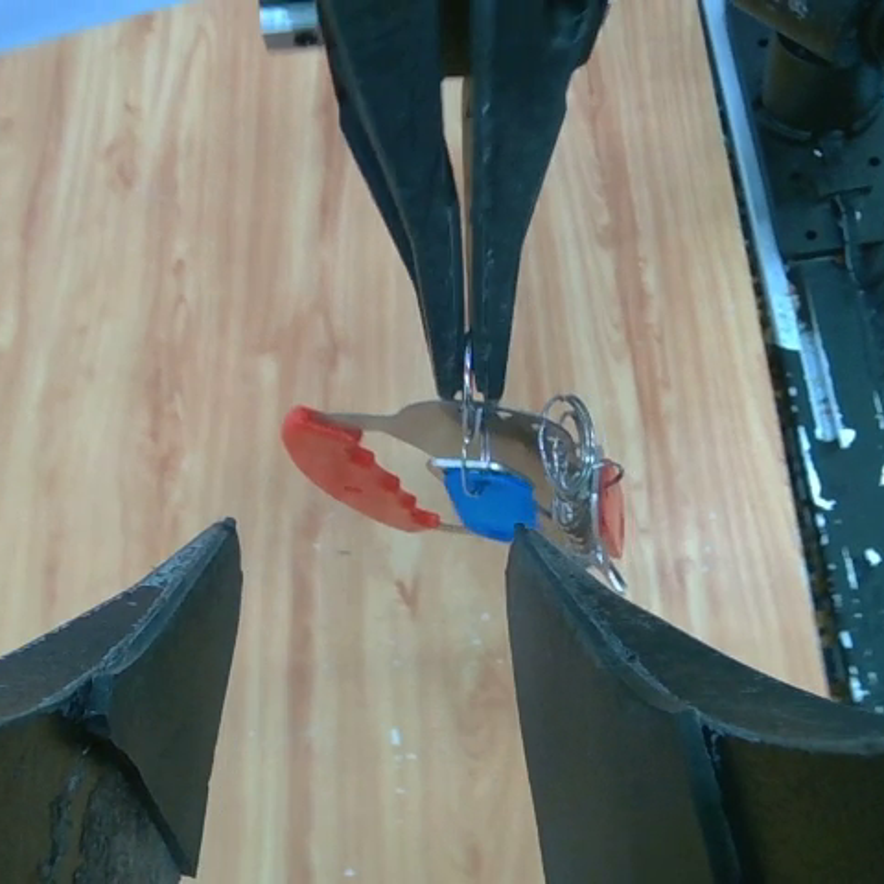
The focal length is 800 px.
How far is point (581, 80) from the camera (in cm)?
52.5
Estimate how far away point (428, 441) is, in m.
0.20
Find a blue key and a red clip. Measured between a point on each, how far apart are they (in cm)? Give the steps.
Blue key: pixel (494, 507), depth ≈ 19.6 cm
Red clip: pixel (330, 459), depth ≈ 22.0 cm
Gap across the image ≈ 4.3 cm
Depth gap = 22.0 - 19.6 = 2.4 cm
Total distance = sqrt(gap across the image^2 + depth gap^2) = sqrt(4.3^2 + 2.4^2) = 4.9 cm
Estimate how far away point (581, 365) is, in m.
0.46
